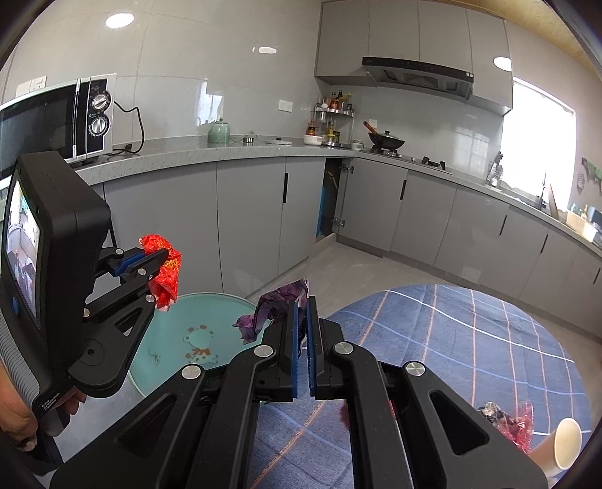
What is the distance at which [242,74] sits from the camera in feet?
3.950

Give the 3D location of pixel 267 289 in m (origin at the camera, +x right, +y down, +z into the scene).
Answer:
(-0.169, 0.242, 1.291)

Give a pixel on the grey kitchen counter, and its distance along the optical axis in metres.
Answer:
(233, 152), 0.737 metres

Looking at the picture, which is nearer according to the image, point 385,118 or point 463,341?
point 463,341

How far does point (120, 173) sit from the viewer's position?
0.437 meters

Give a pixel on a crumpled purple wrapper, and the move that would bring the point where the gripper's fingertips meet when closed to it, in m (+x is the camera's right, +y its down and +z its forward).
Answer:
(271,308), offset (-0.016, -0.001, 0.002)

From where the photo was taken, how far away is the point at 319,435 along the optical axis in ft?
0.520

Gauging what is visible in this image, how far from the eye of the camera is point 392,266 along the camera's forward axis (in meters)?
1.698

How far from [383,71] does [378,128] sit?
23.41 inches

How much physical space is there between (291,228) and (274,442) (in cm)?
116.1

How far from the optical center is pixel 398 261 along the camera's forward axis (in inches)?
68.71

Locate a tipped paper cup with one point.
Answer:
(561, 444)

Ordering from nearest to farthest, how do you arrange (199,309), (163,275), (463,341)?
(163,275) → (463,341) → (199,309)

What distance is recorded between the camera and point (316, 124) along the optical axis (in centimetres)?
200.3

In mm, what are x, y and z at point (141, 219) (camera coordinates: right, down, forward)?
(-448, -77, 555)

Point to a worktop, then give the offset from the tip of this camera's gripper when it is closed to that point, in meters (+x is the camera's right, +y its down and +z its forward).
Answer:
[470,339], offset (0.279, 0.113, 0.148)

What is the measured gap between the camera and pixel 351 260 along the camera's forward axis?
1737 millimetres

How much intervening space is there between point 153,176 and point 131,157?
0.097 meters

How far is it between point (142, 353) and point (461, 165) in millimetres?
2351

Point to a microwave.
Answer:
(64, 120)

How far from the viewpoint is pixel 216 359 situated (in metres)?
0.411

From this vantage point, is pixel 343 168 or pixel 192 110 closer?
pixel 192 110
